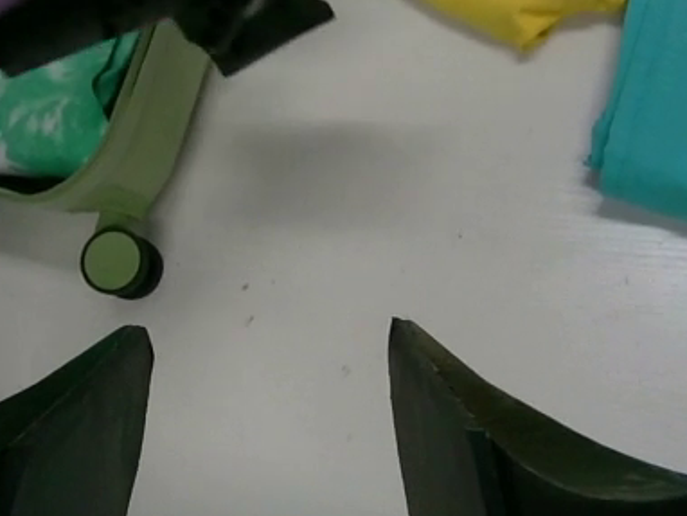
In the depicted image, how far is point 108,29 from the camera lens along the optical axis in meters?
0.325

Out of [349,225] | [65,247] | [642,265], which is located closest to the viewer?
[642,265]

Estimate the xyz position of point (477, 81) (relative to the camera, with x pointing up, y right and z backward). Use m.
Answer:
(0.129, 0.097, -0.526)

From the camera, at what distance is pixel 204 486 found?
532 mm

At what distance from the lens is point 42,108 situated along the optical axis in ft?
1.869

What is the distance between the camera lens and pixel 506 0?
49.3 cm

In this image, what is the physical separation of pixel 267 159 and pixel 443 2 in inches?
7.14

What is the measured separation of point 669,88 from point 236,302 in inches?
13.17

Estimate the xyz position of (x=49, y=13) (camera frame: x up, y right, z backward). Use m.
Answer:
(0.106, -0.127, -0.297)

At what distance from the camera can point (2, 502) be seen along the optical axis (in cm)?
7.4

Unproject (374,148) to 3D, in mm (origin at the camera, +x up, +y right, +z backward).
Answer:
(84, 23, -544)

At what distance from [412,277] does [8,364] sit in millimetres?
389

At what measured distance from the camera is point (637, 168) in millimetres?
427

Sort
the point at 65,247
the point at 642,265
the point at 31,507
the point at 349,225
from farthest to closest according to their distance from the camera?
1. the point at 65,247
2. the point at 349,225
3. the point at 642,265
4. the point at 31,507

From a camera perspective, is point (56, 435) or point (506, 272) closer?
point (56, 435)

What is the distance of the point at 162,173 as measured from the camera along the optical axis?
0.574m

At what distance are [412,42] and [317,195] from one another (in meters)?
0.140

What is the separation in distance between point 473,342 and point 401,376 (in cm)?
35.8

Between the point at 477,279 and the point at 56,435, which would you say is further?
the point at 477,279

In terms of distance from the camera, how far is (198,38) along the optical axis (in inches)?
14.79

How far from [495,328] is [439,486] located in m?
0.388

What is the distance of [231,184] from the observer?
1.925 ft

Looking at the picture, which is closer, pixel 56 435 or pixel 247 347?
pixel 56 435
